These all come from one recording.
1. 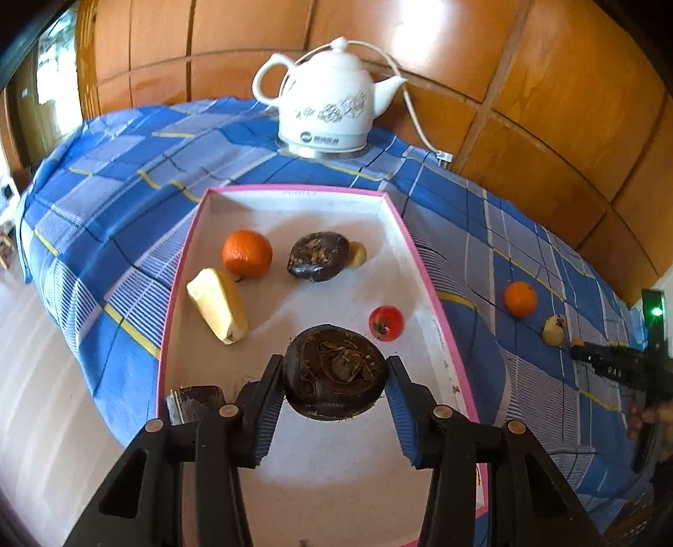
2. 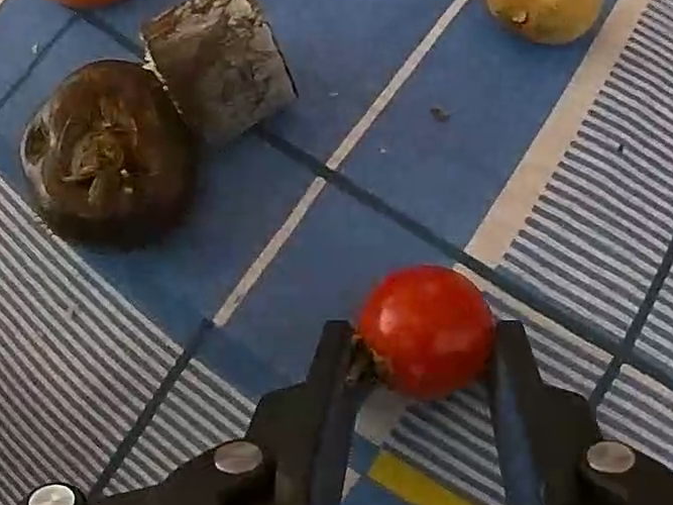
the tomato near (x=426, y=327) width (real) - 24 millimetres.
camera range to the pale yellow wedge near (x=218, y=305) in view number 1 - 147 millimetres.
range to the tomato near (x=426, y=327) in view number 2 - 108 millimetres.
